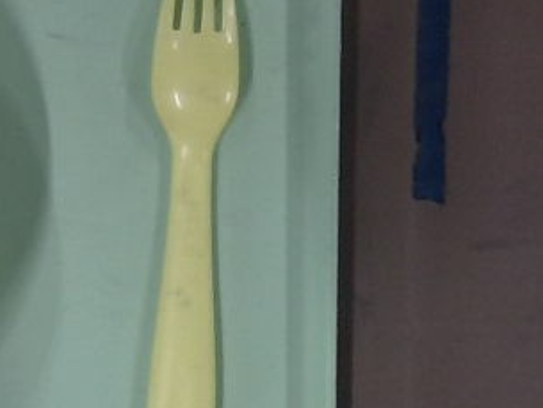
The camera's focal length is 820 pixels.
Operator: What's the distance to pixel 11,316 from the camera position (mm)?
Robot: approx. 272 mm
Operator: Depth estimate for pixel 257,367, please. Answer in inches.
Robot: approx. 11.0 in
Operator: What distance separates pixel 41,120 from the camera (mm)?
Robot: approx. 266 mm
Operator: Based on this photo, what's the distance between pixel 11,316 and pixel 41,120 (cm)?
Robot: approx. 6.6 cm
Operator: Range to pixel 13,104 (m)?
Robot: approx. 0.265 m
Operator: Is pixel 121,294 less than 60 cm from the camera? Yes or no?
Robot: yes
